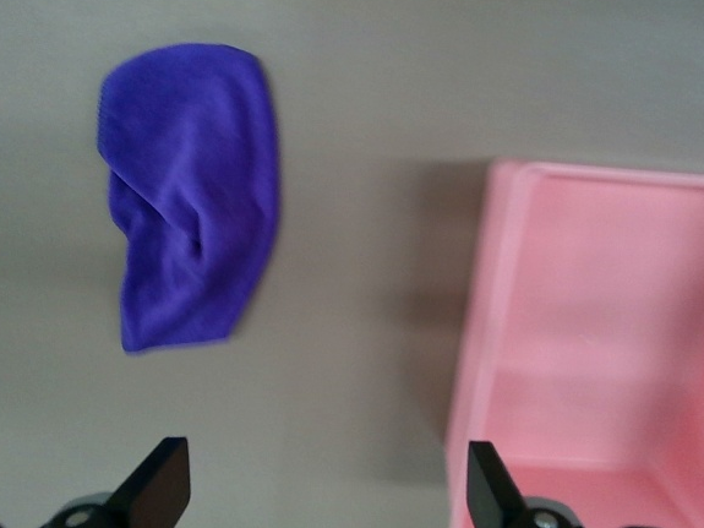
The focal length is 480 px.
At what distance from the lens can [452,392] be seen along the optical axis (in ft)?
1.468

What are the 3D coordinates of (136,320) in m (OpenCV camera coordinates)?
(-0.187, 0.049, 0.414)

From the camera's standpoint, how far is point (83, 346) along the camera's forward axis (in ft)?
1.458

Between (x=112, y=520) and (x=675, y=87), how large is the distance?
1.406ft

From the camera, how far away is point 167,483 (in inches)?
5.21

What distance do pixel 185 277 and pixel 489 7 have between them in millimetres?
306

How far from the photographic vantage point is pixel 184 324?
0.414m

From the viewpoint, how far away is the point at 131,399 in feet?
1.522

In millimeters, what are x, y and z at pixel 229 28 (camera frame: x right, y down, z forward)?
(-89, -170, 348)

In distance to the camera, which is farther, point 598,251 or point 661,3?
point 598,251

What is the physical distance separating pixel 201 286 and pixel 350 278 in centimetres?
12.4

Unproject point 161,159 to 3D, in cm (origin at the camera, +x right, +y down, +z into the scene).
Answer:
(-14.6, -7.9, 36.6)

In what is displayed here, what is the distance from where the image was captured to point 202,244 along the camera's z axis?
368mm

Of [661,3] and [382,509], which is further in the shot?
[382,509]

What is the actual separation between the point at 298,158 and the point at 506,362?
10.21 inches

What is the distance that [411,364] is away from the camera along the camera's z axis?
0.439 metres

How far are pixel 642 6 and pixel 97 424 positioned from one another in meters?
0.593

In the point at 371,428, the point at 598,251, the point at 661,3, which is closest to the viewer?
the point at 661,3

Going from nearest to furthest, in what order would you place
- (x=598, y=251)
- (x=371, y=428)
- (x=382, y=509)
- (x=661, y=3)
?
(x=661, y=3) < (x=598, y=251) < (x=371, y=428) < (x=382, y=509)

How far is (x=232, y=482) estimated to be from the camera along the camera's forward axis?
0.497m

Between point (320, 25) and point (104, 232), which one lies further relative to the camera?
point (104, 232)

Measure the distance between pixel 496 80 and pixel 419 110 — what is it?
6.1cm

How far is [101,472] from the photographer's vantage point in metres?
0.497
